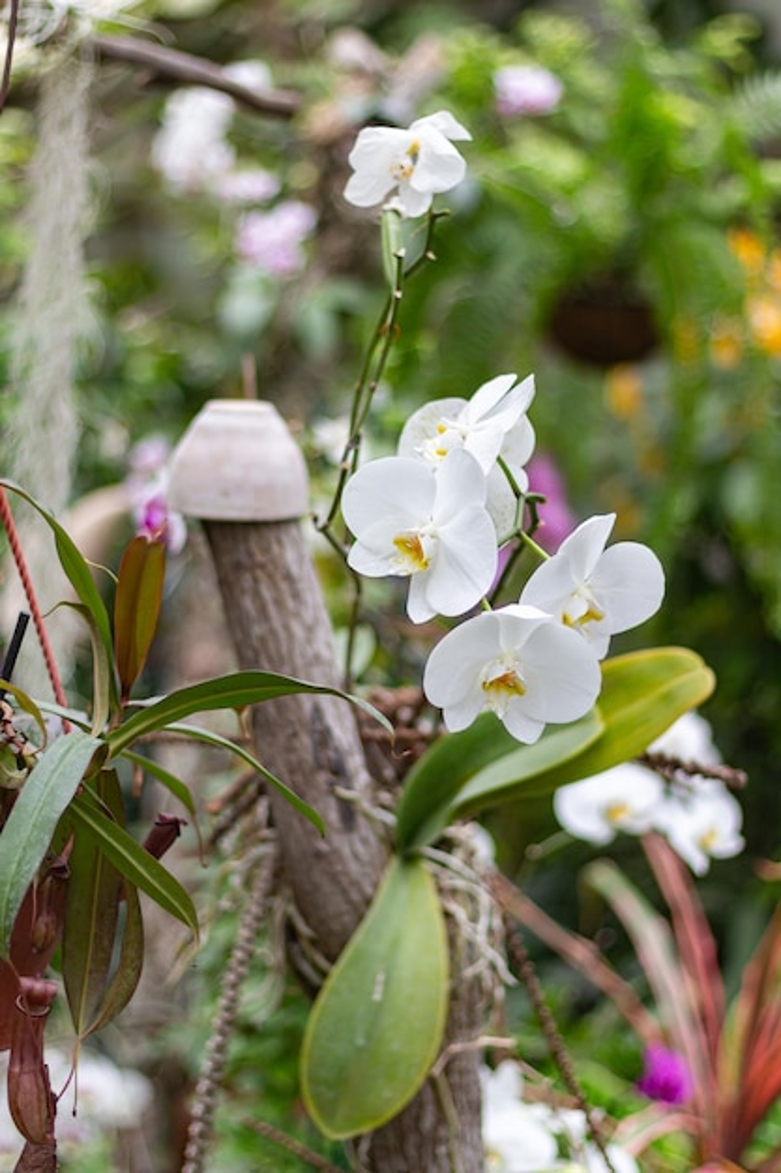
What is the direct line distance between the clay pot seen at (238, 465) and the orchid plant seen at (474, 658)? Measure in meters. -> 0.263 meters.
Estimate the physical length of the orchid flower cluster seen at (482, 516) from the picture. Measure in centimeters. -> 29.7 centimeters.
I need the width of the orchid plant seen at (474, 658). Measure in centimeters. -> 18.1 centimeters.
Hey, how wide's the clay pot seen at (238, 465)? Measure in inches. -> 3.0 inches.
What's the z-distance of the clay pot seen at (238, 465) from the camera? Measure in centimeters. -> 113.5 centimeters.
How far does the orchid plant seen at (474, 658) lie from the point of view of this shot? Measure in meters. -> 0.928 meters.
